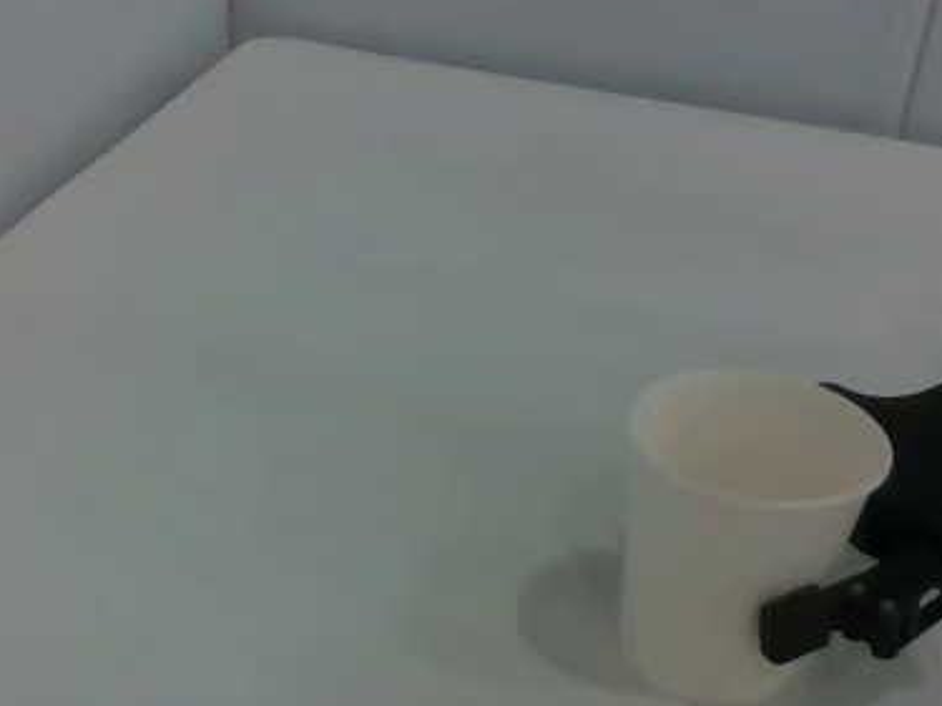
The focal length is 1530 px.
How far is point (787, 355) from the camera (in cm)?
64.9
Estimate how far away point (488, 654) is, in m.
0.482
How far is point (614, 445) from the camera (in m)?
0.586
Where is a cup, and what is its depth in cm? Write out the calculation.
Position in the image: (744, 536)
Endpoints: (625, 533), (848, 547)
Size in pixels = √((848 - 625)² + (547 - 533)²) = 223 px
Actual size ≈ 6.3 cm
Depth = focal length · actual size / size in pixels = 1530 · 6.3 / 223 = 43.2 cm
